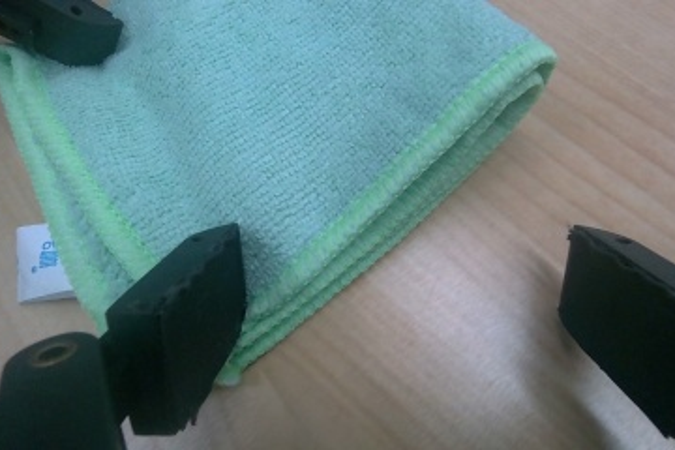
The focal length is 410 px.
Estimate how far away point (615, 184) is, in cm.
11.6
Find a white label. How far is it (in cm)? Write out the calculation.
Location: (38, 263)
Opposite edges: (41, 223), (46, 300)
Size in pixels = √((46 - 41)² + (300 - 223)²) = 77 px
Physical size ≈ 2.0 cm
Depth = focal length · physical size / size in pixels = 410 · 2.0 / 77 = 10.6 cm
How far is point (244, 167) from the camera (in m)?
0.096
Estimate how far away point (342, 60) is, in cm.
9.8
